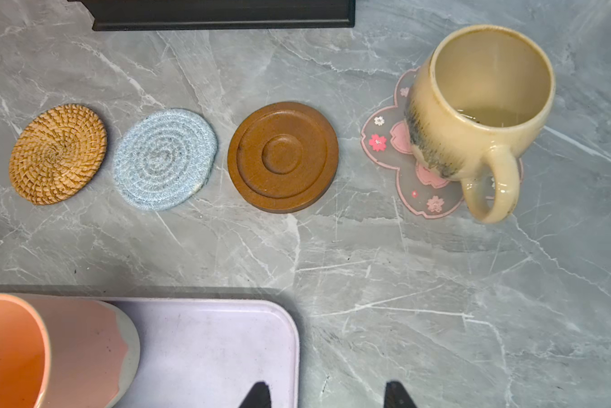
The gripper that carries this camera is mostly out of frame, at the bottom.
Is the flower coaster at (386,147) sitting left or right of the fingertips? right
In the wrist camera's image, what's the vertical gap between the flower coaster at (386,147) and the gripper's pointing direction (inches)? 0.5 up
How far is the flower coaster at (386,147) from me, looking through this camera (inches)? 11.9
